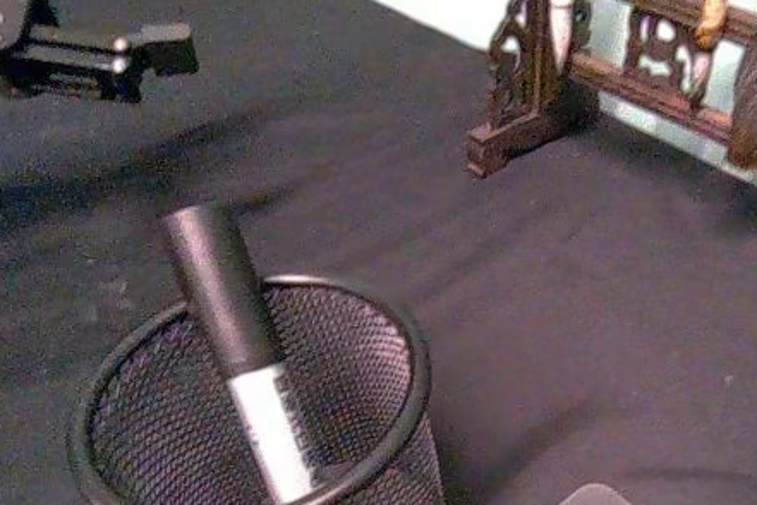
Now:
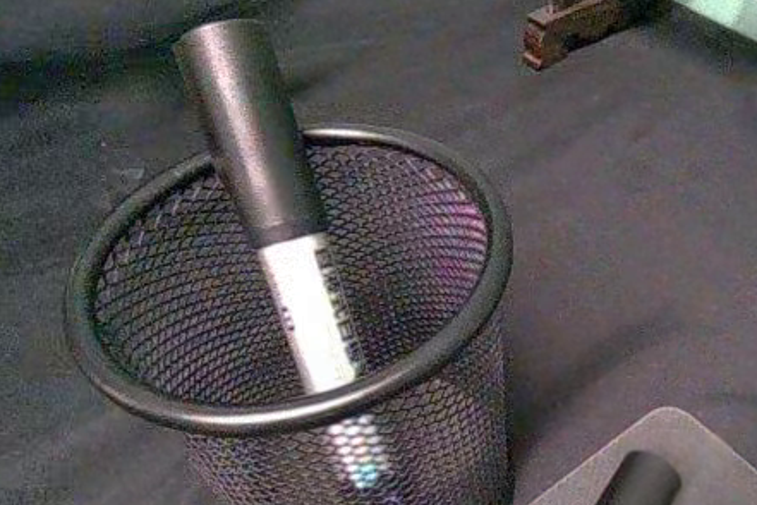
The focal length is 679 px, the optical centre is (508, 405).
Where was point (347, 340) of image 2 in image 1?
[303, 450]
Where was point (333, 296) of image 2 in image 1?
[290, 414]
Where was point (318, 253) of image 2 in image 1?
[277, 380]
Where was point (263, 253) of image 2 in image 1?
[231, 383]
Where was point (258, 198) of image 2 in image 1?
[226, 341]
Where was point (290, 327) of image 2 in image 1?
[255, 441]
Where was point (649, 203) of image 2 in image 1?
[578, 298]
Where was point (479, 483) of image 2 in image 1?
out of view
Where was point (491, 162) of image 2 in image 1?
[439, 265]
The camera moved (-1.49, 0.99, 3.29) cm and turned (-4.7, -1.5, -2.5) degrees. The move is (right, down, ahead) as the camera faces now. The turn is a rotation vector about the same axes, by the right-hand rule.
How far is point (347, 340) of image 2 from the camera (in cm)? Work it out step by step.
In image 1: (303, 450)
Lens distortion: small
With the camera's turn undone = (303, 450) rotated by (4.7, 1.5, 2.5) degrees = (322, 386)
Disparity in y = 386 - 340 = 46 px
Pixels from centre = 386 - 405 = -19 px
Depth = (focal length · move down - pixels from centre · move ahead) / disparity = (679 · 0.99 - (-19) · 3.29) / 46 = (672.21 - (-62.51)) / 46 = 734.72 / 46 = 16.0 cm
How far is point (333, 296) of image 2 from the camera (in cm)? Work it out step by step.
In image 1: (290, 414)
Lens distortion: small
With the camera's turn undone = (290, 414) rotated by (4.7, 1.5, 2.5) degrees = (310, 349)
Disparity in y = 349 - 296 = 53 px
Pixels from centre = 349 - 405 = -56 px
Depth = (focal length · move down - pixels from centre · move ahead) / disparity = (679 · 0.99 - (-56) · 3.29) / 53 = (672.21 - (-184.24)) / 53 = 856.45 / 53 = 16.2 cm
